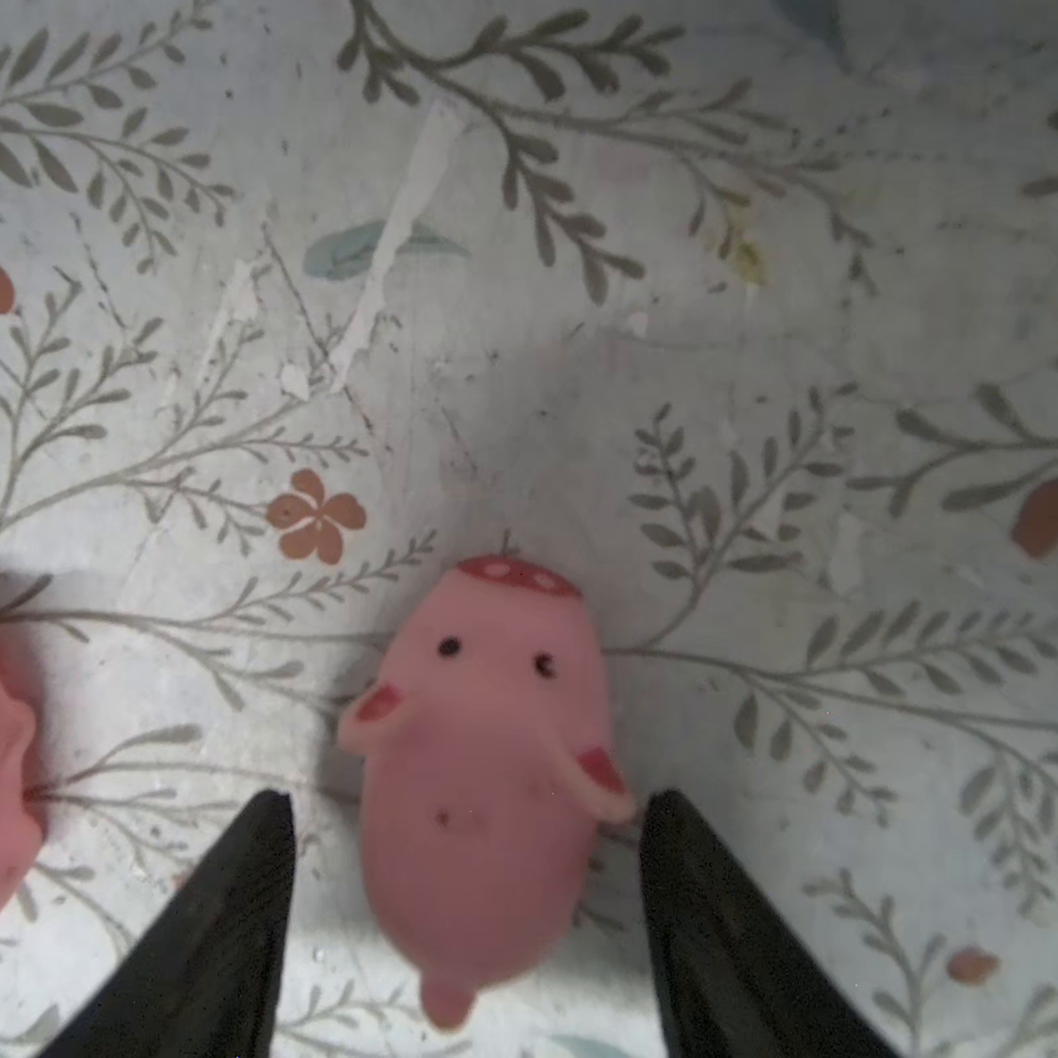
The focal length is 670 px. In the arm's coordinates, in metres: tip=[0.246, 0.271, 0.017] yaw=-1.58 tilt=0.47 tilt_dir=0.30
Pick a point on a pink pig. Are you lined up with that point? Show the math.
Pink pig: at (481, 723)
Going straight down, the gripper lands at: (462, 827)
Error right in the image ≈ 0.005 m
Error up in the image ≈ 0.021 m
Image right, in the arm's axes = (cos(yaw), sin(yaw)) = (cos(-1.58), sin(-1.58)) = (-0.009, -1.000)
Image up, in the arm's axes = (-sin(yaw), cos(yaw)) = (1.000, -0.009)
Move = error right · image right + error up · image up = 0.005 · (-0.009, -1.000) + 0.021 · (1.000, -0.009) = (0.021, -0.005) m
Goal = tip + move = (0.246, 0.271) + (0.021, -0.005) = (0.267, 0.266) m
Distance to move = √(0.021² + (-0.005)²) = 0.022 m
Lined up (within 0.02 m)? 0.022 ≥ 0.02, so no
